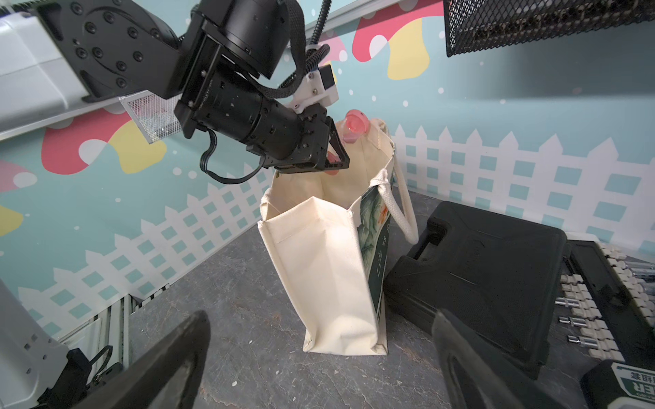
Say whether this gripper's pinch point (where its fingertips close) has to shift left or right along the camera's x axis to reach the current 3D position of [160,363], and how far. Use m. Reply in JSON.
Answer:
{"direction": "left", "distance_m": 0.050}

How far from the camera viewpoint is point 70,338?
537mm

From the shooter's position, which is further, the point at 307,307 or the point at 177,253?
the point at 177,253

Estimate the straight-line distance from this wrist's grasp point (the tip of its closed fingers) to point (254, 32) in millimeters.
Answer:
210

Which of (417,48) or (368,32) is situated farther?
(368,32)

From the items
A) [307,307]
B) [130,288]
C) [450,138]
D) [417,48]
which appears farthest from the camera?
[130,288]

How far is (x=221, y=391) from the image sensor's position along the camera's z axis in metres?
0.362

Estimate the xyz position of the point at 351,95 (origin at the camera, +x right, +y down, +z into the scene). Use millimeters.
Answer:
(88, -288, 691)

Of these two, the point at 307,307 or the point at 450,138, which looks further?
the point at 450,138

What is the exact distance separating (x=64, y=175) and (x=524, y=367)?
0.825m

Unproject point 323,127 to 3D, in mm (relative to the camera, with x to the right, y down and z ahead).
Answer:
(1, -77, 267)

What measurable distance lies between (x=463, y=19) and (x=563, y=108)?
256mm

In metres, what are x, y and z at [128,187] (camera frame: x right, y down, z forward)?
(-0.470, -0.023, 0.555)

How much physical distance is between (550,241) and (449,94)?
312 mm

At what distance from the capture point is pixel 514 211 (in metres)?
0.498

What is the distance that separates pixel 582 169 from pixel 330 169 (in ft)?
1.446

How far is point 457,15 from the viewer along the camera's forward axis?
267mm

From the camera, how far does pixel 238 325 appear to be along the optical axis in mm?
447

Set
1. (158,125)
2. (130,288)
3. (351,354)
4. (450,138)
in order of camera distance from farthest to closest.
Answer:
(130,288) > (450,138) > (158,125) > (351,354)

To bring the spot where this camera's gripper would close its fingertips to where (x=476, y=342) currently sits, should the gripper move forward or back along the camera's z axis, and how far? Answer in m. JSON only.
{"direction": "back", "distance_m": 0.022}

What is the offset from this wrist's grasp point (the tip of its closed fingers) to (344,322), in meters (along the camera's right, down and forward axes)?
(0.032, 0.123, 0.248)

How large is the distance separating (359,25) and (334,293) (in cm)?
58.0

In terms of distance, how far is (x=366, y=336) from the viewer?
334mm

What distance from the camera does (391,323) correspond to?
37.6 centimetres

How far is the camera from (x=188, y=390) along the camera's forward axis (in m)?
0.083

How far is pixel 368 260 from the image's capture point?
0.286m

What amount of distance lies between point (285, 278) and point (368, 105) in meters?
0.543
